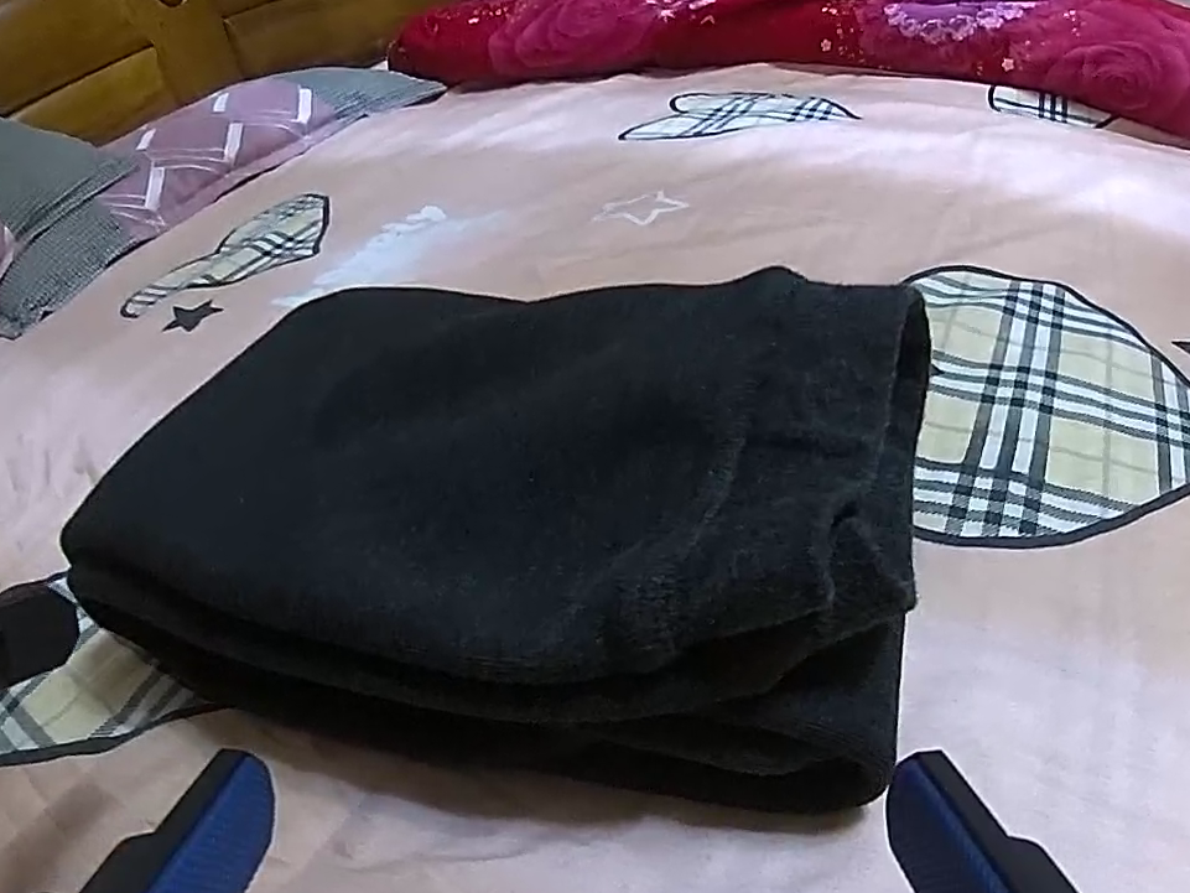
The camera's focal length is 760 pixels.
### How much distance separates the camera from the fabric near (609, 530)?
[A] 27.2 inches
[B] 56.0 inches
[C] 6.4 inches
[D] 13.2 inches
C

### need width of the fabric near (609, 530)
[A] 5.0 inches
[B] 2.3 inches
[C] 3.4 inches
A

